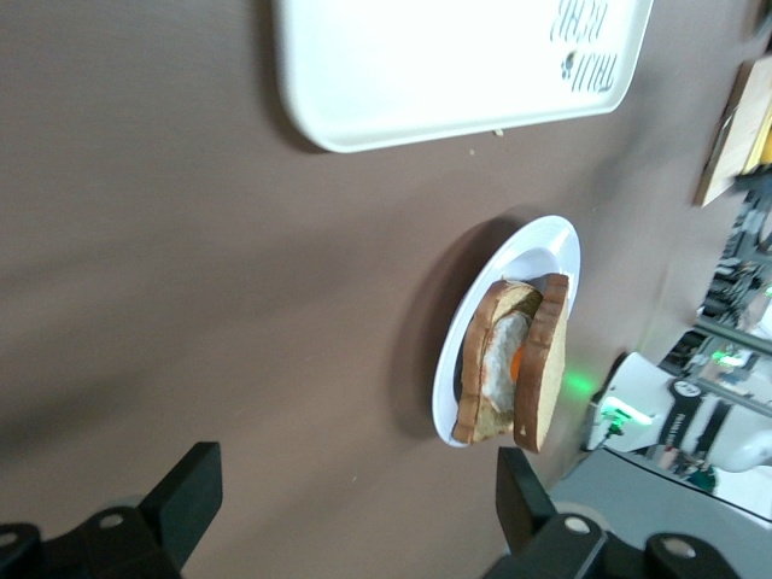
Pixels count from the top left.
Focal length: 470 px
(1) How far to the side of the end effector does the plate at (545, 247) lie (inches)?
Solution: My estimate is 5.7 in right.
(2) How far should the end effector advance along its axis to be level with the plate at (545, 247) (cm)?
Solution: 24.6 cm in the pointing direction.
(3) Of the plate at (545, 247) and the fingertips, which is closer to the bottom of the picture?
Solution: The fingertips are closer to the bottom edge than the plate at (545, 247).
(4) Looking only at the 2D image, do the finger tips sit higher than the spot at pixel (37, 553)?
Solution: Yes.
